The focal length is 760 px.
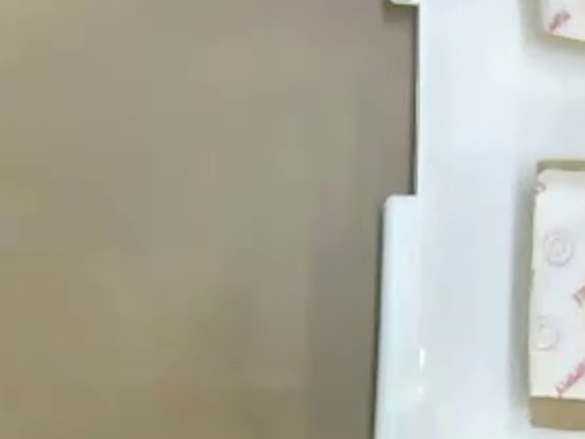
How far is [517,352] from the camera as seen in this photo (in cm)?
38.0

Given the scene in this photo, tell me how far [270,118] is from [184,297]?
0.336 feet

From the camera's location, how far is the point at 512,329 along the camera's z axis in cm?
38.1

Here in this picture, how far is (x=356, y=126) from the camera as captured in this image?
39.2 cm

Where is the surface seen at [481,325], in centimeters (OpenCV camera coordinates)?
(9.8, 5.3, 38.0)

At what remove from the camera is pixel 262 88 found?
0.39 m

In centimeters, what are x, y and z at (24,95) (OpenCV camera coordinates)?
(-14.3, -6.9, 38.6)

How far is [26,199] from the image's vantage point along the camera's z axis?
0.38 m

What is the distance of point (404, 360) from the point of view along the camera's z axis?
36.5 cm

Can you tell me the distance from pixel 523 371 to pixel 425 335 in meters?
0.06

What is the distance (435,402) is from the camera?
14.76 inches

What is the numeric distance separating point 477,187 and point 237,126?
0.13m

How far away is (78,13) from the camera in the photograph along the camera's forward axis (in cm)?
39.0

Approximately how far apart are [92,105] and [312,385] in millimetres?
186

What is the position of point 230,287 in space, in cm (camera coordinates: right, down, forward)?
(-3.1, 3.4, 38.4)

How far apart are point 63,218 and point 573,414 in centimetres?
28.6

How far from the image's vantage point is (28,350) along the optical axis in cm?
37.7
